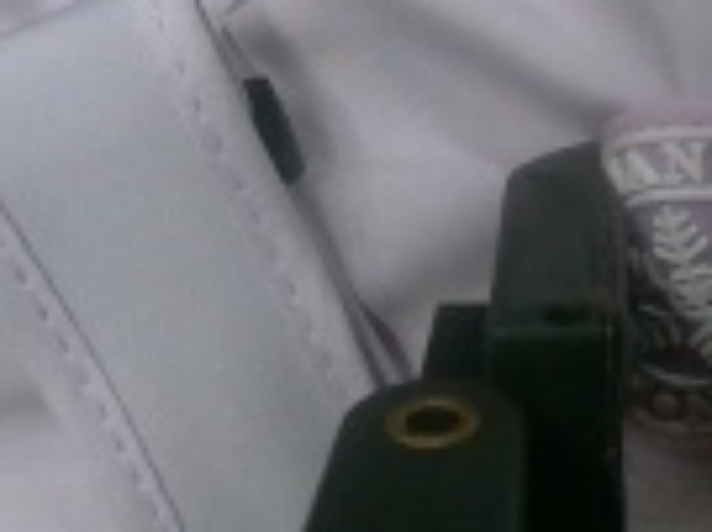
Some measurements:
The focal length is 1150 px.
Estimate how far from the lens the spot at (514, 397) is.
=> 80 millimetres
What depth would a depth sensor at the camera report for the spot at (508, 418)?
=> 74 millimetres
Camera distance of the spot at (440, 450)?
=> 72 millimetres
Verify: the spot at (134, 60) has smaller depth from the camera than the spot at (603, 481).
=> no
Guess how far the spot at (424, 445) is from the lens.
=> 73 millimetres
How far away from the viewer does the spot at (540, 513) sit?
=> 81 millimetres
